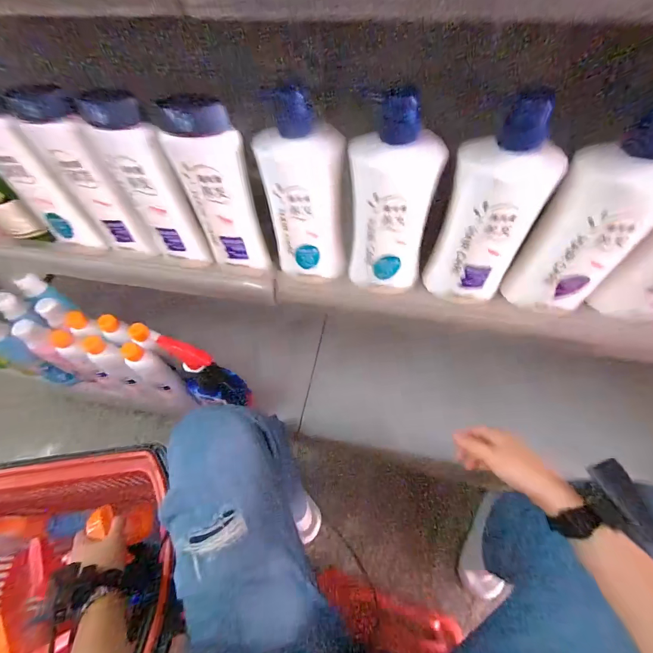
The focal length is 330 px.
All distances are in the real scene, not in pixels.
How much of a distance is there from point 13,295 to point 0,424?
0.74 meters

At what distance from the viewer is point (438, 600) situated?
0.69m

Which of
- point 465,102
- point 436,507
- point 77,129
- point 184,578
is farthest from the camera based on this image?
point 436,507

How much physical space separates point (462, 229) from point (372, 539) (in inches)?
29.09

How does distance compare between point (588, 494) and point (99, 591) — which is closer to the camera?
point (588, 494)

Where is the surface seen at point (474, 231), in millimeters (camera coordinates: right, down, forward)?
(145, -93, 325)

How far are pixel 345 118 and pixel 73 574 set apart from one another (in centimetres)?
62.7

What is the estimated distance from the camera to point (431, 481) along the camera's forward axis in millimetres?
789

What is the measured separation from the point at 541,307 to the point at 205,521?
0.46 m

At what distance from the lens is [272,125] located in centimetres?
30.9

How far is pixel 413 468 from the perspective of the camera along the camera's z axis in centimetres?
81.8

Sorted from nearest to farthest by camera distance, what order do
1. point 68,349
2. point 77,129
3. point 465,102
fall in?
point 465,102, point 77,129, point 68,349

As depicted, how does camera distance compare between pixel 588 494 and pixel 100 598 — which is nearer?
pixel 588 494

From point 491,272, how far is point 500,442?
21.5cm

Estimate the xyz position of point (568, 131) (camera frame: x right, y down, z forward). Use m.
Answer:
(0.199, -0.161, 0.273)

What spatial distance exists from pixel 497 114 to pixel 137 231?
43.7cm

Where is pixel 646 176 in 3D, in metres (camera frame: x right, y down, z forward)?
(0.254, -0.119, 0.264)

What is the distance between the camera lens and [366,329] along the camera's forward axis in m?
0.84

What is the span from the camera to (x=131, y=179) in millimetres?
370

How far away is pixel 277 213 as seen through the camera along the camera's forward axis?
0.37m

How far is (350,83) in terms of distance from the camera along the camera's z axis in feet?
0.95

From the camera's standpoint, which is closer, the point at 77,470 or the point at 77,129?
the point at 77,129

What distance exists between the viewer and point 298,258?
0.41 metres
